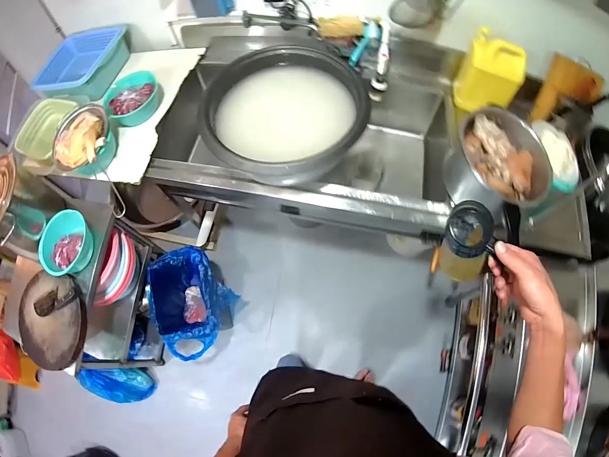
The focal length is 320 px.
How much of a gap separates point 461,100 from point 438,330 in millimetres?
1123

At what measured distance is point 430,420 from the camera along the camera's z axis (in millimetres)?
1188

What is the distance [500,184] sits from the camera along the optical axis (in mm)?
749

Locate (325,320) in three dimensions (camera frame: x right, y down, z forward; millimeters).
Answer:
(104, 462, 1579)

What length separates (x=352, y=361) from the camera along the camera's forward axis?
1466 millimetres

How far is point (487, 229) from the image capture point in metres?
0.41

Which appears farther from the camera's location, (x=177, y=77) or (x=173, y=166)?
(x=177, y=77)

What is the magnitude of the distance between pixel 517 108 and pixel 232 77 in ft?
3.96

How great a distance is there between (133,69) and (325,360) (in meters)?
1.65

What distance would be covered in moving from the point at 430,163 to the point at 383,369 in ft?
3.22

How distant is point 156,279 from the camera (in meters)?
1.20

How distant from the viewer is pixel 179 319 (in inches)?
53.26

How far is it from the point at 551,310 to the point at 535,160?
605 mm

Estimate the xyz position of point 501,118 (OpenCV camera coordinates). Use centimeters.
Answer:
(58.0, -31.9, 77.8)

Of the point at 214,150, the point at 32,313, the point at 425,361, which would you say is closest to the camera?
the point at 214,150

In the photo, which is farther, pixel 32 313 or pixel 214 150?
pixel 32 313

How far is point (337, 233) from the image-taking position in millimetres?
1614

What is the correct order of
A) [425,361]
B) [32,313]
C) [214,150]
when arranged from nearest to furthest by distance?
1. [214,150]
2. [32,313]
3. [425,361]

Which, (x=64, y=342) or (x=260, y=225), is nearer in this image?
(x=64, y=342)

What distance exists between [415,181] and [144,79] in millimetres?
1099

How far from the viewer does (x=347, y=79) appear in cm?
81.4

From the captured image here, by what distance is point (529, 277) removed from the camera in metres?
0.34

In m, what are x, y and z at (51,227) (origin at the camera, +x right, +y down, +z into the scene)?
(-0.875, 0.003, 0.862)
